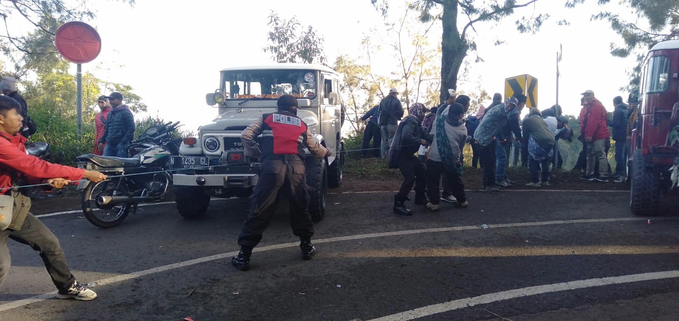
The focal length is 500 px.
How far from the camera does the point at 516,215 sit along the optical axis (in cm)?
712

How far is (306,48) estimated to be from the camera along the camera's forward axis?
17234 mm

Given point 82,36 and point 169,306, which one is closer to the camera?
point 169,306

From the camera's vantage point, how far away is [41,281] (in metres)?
4.70

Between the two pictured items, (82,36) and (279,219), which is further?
(82,36)

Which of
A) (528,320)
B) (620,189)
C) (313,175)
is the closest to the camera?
(528,320)

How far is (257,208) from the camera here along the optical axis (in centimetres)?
491

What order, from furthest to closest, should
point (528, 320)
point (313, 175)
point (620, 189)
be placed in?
point (620, 189)
point (313, 175)
point (528, 320)

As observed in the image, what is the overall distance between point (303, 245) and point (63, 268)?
7.17ft

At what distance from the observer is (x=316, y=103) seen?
26.6ft

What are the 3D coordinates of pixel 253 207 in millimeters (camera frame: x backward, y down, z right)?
(-4945, 464, -851)

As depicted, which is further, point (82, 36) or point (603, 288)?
point (82, 36)

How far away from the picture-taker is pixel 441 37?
47.0ft

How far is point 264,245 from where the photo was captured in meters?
5.86

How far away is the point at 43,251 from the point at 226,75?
4.74 meters

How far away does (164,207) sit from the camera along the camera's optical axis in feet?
26.9

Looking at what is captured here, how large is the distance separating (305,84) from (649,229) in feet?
17.1

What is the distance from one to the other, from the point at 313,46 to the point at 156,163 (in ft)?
36.0

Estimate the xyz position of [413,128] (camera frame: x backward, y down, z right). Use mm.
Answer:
(-7113, -457, 1050)

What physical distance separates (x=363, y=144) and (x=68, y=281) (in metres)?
10.3

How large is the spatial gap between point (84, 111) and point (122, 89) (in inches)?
464

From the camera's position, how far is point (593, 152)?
409 inches

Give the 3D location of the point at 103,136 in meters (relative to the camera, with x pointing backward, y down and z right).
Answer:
(-9.05, -0.44, -4.25)
